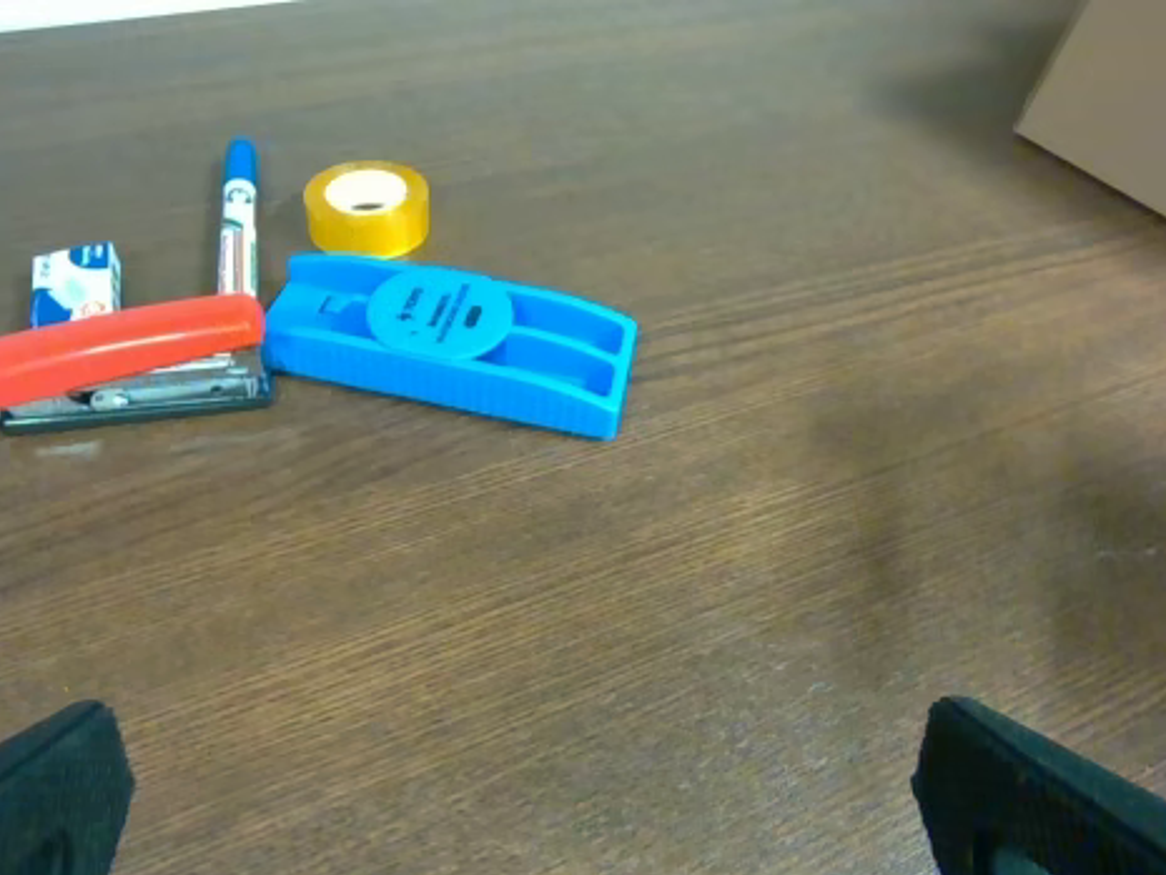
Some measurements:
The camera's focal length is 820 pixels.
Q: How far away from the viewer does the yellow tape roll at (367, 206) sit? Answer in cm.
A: 35.6cm
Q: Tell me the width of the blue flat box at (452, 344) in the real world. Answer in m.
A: 0.051m
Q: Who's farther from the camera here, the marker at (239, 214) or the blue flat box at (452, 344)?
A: the marker
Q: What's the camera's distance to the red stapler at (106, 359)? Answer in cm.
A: 26.9cm
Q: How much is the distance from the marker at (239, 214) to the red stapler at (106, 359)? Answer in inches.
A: 4.4in
